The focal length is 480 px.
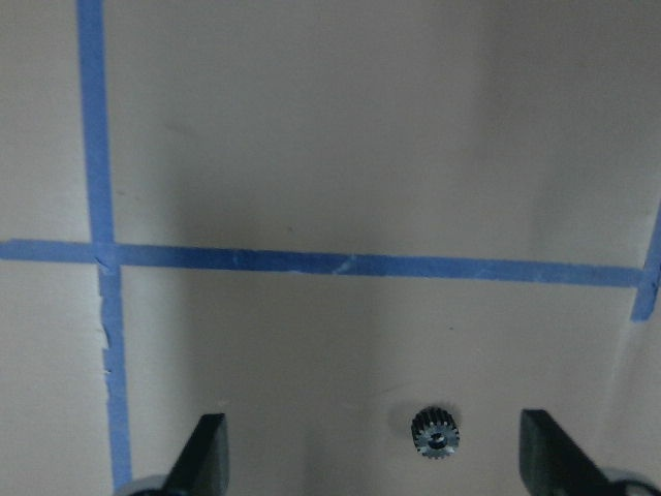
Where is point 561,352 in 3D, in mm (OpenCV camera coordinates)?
(107, 48, 225)

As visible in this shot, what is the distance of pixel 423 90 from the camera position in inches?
7.54

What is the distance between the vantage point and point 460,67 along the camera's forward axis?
18.9 cm

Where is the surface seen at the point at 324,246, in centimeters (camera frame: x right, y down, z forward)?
(-0.4, -0.2, 20.8)

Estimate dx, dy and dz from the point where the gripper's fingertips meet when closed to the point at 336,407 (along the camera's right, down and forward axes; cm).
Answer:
(-1.1, 1.9, 7.1)

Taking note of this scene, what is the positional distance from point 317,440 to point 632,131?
198 mm

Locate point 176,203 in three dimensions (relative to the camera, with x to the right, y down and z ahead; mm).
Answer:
(-66, -20, 202)

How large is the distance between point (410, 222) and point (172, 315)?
0.114m

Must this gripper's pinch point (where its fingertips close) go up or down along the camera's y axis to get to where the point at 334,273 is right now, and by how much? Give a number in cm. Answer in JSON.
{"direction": "up", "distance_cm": 4.7}

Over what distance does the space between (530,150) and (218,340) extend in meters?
0.159

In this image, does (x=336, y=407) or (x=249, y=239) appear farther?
(x=336, y=407)

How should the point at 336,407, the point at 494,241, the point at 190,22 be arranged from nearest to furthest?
1. the point at 190,22
2. the point at 494,241
3. the point at 336,407

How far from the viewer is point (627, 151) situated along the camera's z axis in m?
0.200

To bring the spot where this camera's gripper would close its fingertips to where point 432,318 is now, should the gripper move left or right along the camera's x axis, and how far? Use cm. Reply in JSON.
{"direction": "right", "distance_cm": 3.3}

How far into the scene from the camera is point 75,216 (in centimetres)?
20.3

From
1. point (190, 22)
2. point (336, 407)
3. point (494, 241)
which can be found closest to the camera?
point (190, 22)

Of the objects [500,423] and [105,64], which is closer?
[105,64]

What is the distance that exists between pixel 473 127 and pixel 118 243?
0.517ft

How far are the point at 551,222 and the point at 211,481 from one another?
0.167m

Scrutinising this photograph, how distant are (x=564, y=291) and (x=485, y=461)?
0.095 m

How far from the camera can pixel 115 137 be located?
0.194m

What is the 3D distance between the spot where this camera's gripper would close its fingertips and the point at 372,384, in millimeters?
68

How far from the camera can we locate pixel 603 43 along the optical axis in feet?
0.617

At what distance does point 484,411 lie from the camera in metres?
0.233

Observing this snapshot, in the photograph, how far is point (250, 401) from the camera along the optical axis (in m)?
0.229

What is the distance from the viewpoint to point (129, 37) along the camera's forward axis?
0.184 metres
